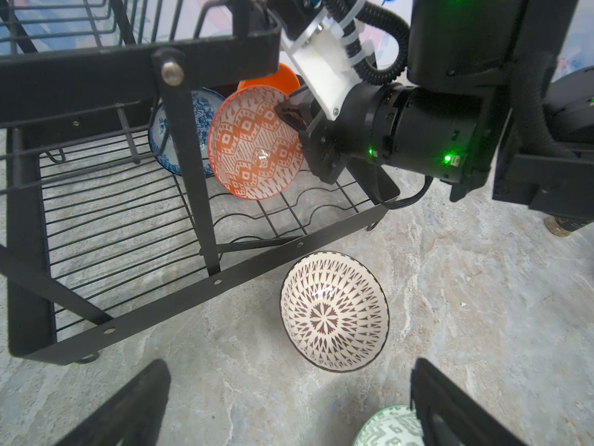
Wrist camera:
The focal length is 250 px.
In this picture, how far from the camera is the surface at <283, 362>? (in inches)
11
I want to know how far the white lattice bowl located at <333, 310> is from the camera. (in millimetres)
296
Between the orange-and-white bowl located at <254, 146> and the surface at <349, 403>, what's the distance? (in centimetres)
29
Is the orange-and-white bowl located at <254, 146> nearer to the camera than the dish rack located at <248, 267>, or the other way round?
dish rack
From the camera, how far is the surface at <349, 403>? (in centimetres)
26
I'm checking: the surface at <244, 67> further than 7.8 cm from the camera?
yes
